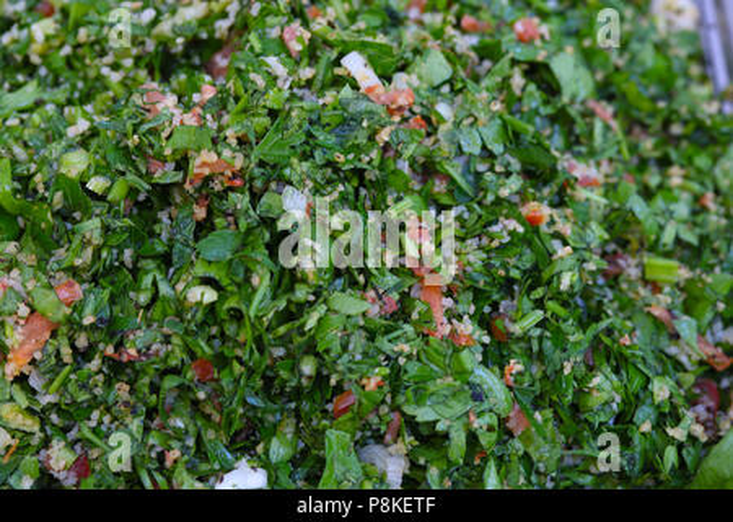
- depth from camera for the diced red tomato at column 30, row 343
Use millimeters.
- 216 millimeters
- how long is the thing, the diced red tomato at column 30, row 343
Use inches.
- 0.6 inches
